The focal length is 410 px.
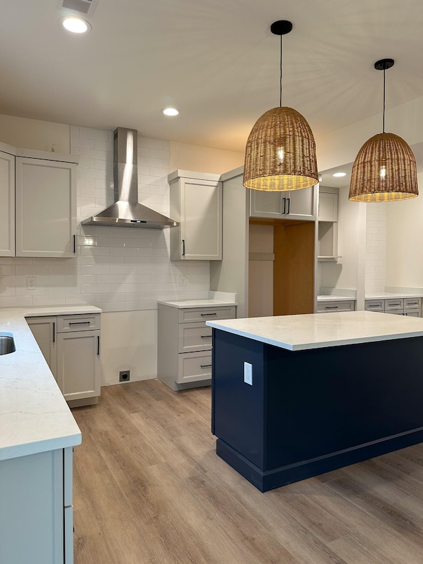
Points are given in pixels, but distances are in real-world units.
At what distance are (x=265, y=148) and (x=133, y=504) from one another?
2076 mm

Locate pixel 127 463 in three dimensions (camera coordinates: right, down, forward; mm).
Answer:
(-564, 1216, 2734)

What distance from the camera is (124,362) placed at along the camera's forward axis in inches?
181

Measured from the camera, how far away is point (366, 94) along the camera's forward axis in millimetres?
3531

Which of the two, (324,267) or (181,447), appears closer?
(181,447)

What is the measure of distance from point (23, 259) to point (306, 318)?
110 inches

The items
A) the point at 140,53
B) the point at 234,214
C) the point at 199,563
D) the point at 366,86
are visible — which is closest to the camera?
the point at 199,563

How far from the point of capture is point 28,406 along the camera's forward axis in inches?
47.5

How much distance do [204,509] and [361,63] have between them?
315 centimetres

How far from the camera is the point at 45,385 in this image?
1.42 metres

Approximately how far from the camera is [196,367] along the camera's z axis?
4312 mm

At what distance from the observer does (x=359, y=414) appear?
2680 millimetres

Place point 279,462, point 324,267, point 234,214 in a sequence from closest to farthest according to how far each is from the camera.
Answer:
point 279,462, point 234,214, point 324,267

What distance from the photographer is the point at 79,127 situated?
4.29m

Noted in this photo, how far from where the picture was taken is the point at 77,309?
3.79m

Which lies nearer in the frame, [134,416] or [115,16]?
[115,16]

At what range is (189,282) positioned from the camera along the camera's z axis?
494cm

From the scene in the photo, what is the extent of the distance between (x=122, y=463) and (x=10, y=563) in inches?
73.3

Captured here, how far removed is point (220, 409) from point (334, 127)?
10.6 ft

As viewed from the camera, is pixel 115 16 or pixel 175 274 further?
pixel 175 274

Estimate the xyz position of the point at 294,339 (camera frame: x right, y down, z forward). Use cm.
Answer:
(45, 31, 222)

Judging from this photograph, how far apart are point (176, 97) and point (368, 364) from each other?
2695mm

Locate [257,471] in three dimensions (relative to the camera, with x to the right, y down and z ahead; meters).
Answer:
(0.27, 1.11, 2.39)
